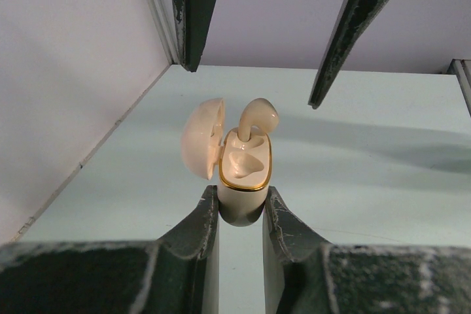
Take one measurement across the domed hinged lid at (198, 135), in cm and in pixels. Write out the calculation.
True span ~ 1.7 cm
Opposite edges: (182, 133), (221, 139)
Span in the image = sqrt((221 - 182)**2 + (139 - 133)**2) = 39 px
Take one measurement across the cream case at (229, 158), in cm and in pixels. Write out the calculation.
True span ~ 3.9 cm
Opposite edges: (181, 152), (272, 165)
Span in the image = sqrt((272 - 181)**2 + (165 - 152)**2) = 92 px
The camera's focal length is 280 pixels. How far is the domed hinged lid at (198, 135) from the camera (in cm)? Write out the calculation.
Depth = focal length * true span / span in the image = 280 * 1.7 / 39 = 12.2 cm
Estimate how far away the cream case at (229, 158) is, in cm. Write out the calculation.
Depth = focal length * true span / span in the image = 280 * 3.9 / 92 = 11.9 cm
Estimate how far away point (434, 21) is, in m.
0.599
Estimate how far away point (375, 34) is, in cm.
64.9
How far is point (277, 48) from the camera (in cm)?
73.8
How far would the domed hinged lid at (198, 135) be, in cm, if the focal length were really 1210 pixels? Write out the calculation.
Depth = focal length * true span / span in the image = 1210 * 1.7 / 39 = 52.7 cm
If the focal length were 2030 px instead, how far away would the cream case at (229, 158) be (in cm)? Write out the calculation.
Depth = focal length * true span / span in the image = 2030 * 3.9 / 92 = 86.1 cm
